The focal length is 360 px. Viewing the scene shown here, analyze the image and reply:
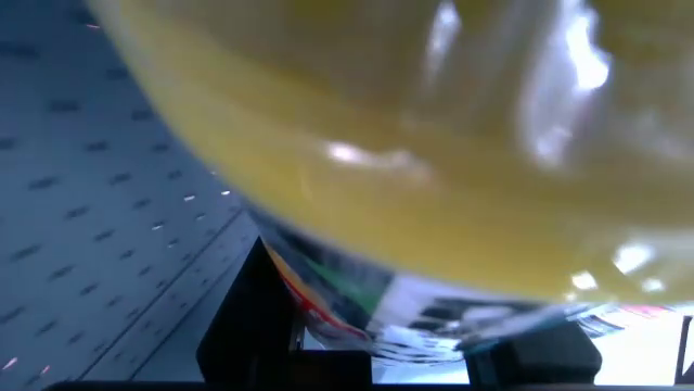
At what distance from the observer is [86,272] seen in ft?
0.58

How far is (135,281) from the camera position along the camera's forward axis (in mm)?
213

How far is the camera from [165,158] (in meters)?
0.19

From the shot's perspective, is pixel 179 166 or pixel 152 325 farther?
pixel 152 325

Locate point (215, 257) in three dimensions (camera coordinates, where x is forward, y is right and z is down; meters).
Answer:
(0.285, -0.105, 0.046)

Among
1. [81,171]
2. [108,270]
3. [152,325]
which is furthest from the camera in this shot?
[152,325]

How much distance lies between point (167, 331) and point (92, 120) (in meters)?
0.19

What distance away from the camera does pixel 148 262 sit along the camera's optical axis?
215mm

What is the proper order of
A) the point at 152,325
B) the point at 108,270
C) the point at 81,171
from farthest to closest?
the point at 152,325 → the point at 108,270 → the point at 81,171

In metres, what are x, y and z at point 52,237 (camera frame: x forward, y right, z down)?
(0.152, -0.127, 0.016)

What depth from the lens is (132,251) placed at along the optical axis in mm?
199

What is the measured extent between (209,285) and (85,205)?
0.15m

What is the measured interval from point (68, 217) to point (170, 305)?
0.423 feet

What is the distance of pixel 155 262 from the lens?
221mm

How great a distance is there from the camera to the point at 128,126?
0.533 feet

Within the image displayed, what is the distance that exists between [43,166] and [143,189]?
50 mm

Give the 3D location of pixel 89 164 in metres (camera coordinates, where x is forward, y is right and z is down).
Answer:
(0.152, -0.112, -0.016)

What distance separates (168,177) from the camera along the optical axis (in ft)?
0.64

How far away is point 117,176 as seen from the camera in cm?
16.7

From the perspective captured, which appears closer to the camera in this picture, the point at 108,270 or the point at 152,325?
the point at 108,270

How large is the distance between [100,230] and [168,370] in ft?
0.48

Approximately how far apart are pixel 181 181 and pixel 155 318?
112mm
